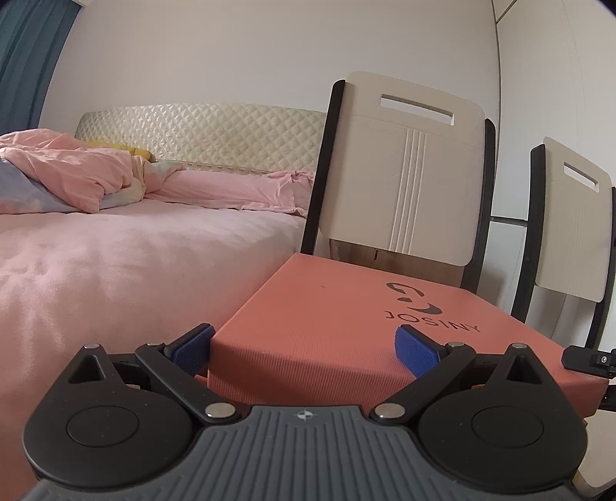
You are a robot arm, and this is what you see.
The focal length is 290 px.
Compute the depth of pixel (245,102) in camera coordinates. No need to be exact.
Roughly 131cm from the viewpoint.
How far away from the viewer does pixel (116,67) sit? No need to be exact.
Looks like 135cm.
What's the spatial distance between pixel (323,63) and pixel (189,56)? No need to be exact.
Estimated: 80cm.
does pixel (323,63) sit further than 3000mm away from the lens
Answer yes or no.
No.
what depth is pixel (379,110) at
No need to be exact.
48cm or so.
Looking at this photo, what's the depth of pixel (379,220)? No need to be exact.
Around 49cm.
